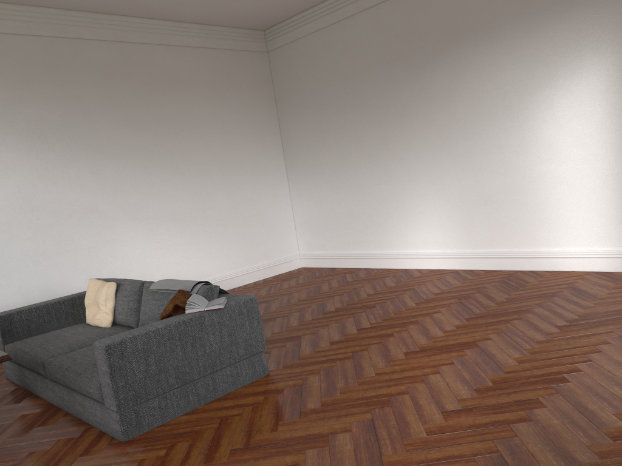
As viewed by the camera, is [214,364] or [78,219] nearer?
[214,364]

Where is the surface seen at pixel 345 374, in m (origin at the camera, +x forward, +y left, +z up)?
(4.01, -0.26, -0.97)

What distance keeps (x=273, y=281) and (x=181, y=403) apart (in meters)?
4.72

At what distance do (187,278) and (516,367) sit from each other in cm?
524

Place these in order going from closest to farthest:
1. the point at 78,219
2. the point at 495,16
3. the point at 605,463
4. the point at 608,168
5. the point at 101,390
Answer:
the point at 605,463 → the point at 101,390 → the point at 608,168 → the point at 495,16 → the point at 78,219

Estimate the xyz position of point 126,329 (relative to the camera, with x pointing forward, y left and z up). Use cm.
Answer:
(495, 170, -78)

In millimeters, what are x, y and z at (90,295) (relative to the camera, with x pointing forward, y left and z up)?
(5297, 2172, -497)

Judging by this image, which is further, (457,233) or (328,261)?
(328,261)

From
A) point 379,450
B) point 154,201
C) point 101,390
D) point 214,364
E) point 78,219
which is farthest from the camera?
point 154,201

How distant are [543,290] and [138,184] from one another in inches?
205

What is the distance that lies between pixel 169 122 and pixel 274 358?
4.39m

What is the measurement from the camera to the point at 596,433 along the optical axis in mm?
2696

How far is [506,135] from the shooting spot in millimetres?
6359

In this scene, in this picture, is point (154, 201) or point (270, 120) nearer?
point (154, 201)

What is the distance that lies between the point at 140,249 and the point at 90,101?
2011mm

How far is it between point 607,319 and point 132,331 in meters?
3.65

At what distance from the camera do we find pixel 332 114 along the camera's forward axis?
26.9 feet

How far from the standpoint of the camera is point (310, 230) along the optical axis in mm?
9036

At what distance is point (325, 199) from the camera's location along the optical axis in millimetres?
8654

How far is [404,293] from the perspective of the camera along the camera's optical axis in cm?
628

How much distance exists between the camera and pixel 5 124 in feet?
20.3

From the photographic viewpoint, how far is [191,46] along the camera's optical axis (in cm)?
790

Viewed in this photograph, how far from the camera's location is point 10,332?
204 inches
